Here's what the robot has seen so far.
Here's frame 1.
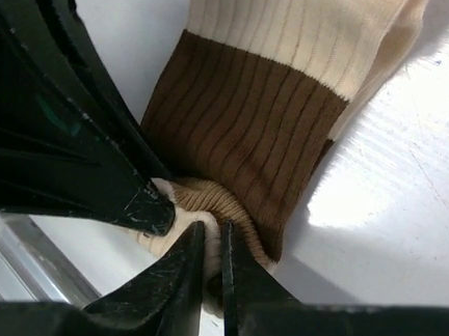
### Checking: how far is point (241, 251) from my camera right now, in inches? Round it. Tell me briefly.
Point (241, 251) appears at a camera distance of 4 inches.

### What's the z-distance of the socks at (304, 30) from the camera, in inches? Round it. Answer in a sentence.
The estimated depth of the socks at (304, 30) from the camera is 5 inches.

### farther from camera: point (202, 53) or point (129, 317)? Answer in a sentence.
Between point (202, 53) and point (129, 317), the one lying at greater depth is point (202, 53).

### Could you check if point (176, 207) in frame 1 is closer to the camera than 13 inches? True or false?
True

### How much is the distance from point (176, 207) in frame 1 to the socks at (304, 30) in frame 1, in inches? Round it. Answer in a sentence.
The vector from point (176, 207) in frame 1 to the socks at (304, 30) in frame 1 has a length of 3 inches.

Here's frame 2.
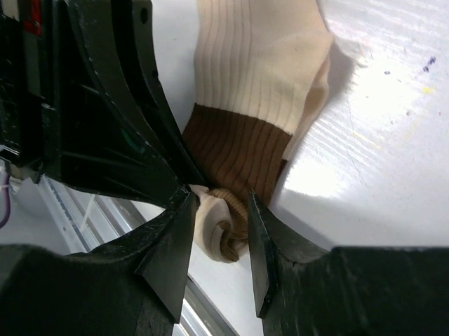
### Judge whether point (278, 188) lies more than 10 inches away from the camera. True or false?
False

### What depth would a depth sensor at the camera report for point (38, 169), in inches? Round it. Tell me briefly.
The range from the camera to point (38, 169) is 6 inches.

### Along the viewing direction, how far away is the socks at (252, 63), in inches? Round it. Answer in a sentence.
Measured from the camera, the socks at (252, 63) are 6 inches away.

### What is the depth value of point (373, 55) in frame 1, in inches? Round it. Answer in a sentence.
The camera is separated from point (373, 55) in frame 1 by 5 inches.

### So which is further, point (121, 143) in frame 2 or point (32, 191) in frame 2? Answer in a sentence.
Comparing how far point (121, 143) in frame 2 and point (32, 191) in frame 2 are from the camera, the farther is point (32, 191) in frame 2.

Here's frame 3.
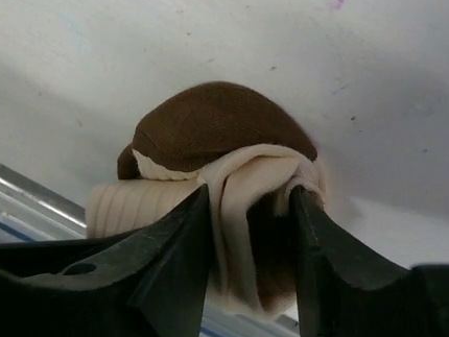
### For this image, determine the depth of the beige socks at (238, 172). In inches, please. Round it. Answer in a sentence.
In this image, the depth of the beige socks at (238, 172) is roughly 5 inches.

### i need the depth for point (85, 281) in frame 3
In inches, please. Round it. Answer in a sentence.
The distance between the camera and point (85, 281) in frame 3 comes out to 3 inches.

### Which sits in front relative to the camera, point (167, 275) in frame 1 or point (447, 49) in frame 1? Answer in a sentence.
Between point (167, 275) in frame 1 and point (447, 49) in frame 1, the one more in the foreground is point (167, 275) in frame 1.

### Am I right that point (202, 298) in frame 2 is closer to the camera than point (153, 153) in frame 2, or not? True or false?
False

